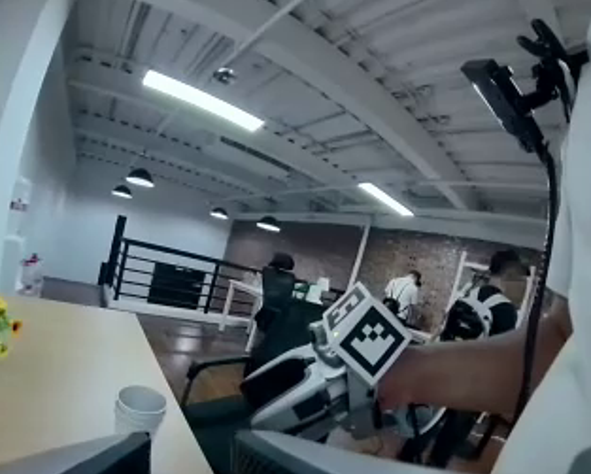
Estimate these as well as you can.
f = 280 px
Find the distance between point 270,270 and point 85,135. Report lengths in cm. Around 386.1 cm
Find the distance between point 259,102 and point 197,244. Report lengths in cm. Around 249.6 cm
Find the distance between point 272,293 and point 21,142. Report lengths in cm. Around 253.2 cm
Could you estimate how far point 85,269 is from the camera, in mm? Around 3834 mm
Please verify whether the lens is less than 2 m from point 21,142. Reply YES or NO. YES
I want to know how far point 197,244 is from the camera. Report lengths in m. Around 4.662 m
